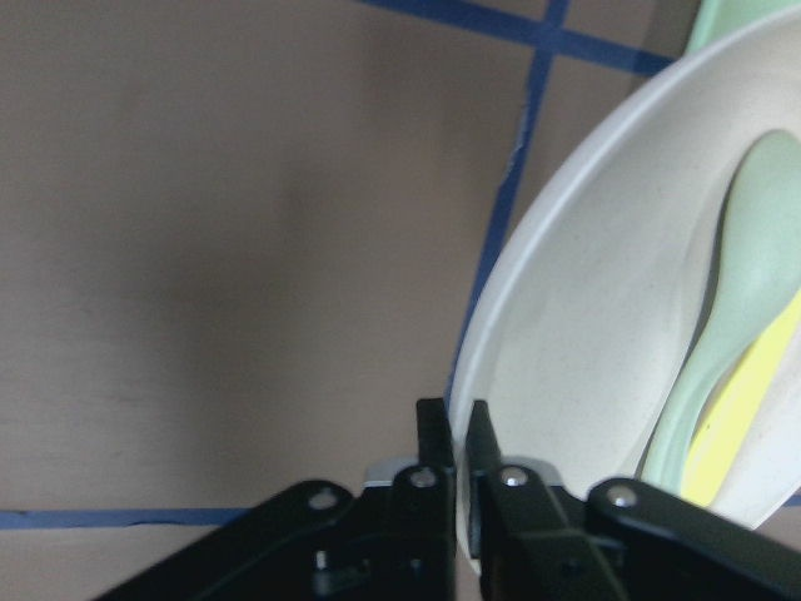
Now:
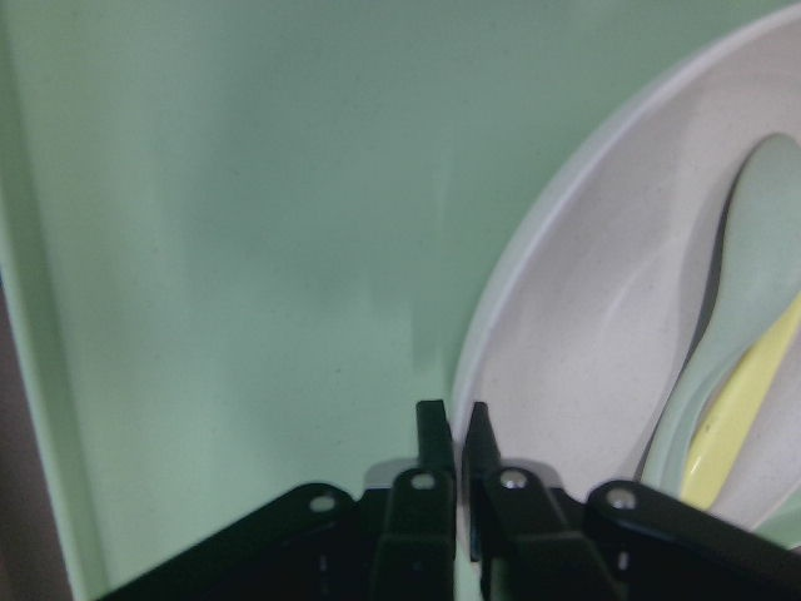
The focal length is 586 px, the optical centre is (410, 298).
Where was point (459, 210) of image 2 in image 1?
out of view
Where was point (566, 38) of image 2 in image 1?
out of view
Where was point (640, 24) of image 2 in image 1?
out of view
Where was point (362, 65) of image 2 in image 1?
out of view
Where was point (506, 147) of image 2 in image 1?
out of view
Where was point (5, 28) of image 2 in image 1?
out of view
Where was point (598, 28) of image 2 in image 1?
out of view
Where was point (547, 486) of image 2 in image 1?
on the gripper
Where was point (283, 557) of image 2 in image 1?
on the gripper
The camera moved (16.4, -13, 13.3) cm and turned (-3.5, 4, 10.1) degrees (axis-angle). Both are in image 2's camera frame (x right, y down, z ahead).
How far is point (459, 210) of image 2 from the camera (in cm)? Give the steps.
Match in image 1: out of view, so can't triangulate
Depth by eye ≈ 17.1 cm
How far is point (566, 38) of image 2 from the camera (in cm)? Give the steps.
Match in image 1: out of view, so can't triangulate
Depth by eye ≈ 16.5 cm
